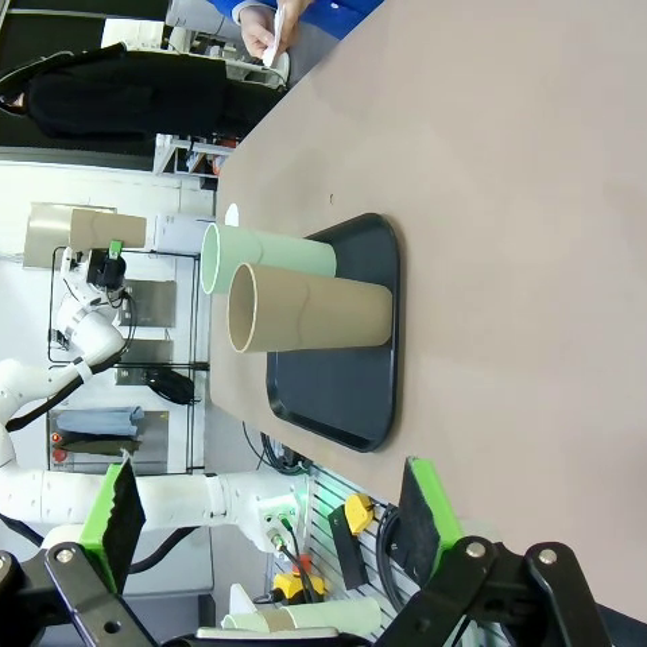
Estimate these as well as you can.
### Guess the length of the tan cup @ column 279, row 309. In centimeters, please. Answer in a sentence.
I'd say 16.8 centimetres.

